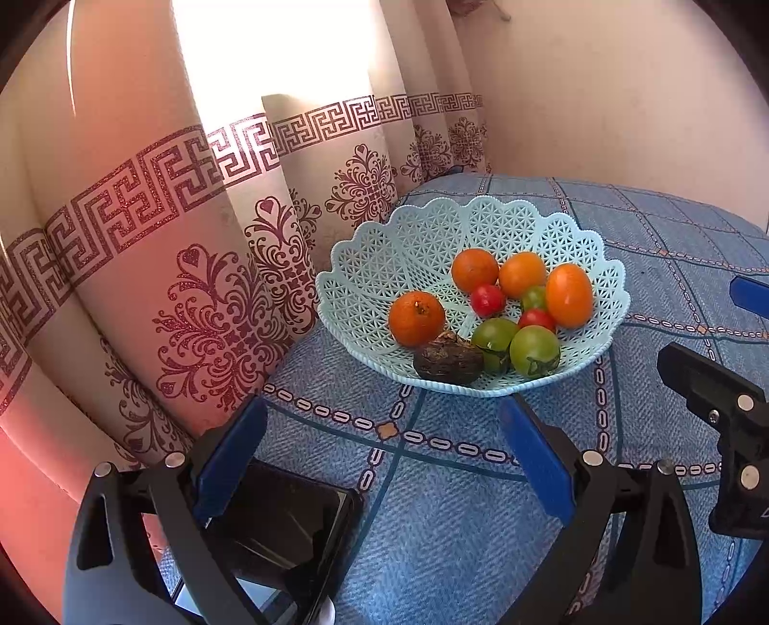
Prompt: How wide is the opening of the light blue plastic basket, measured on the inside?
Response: 21 cm

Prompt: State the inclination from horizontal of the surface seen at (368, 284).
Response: 45 deg

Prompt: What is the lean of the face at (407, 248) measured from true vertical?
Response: 42 deg

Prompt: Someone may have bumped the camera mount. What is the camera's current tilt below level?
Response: 39 deg

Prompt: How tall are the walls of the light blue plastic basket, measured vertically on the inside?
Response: 5 cm

